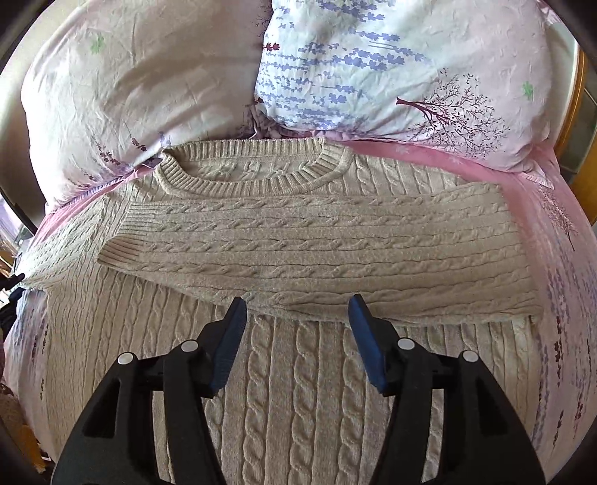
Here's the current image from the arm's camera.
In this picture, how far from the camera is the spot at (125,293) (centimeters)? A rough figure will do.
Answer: Roughly 15 centimeters.
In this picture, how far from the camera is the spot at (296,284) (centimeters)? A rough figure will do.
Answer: Roughly 14 centimeters.
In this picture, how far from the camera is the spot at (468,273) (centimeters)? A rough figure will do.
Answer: Roughly 13 centimeters.
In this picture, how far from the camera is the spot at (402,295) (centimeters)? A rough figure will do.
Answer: Roughly 13 centimeters.
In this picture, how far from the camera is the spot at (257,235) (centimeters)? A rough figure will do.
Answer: Roughly 17 centimeters.
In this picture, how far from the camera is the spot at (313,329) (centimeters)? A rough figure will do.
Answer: Roughly 13 centimeters.
